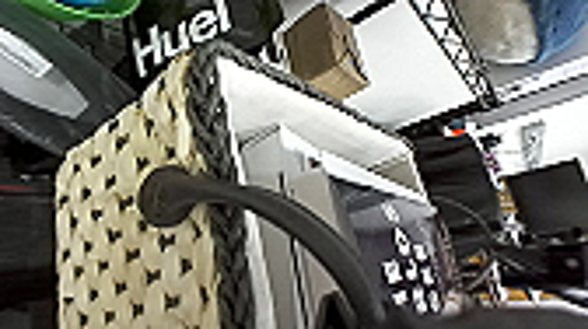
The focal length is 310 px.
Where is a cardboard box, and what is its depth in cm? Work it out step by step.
Position in the image: (323, 43)
Edge pixels: (295, 22), (360, 87)
Apparent size = sqrt((360 - 295)**2 + (87 - 22)**2) = 92 px
Actual size ~ 19.6 cm
Depth = focal length * actual size / apparent size = 310 * 19.6 / 92 = 66.0 cm
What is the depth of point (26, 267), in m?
0.783
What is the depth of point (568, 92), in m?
1.647
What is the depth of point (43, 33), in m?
0.385
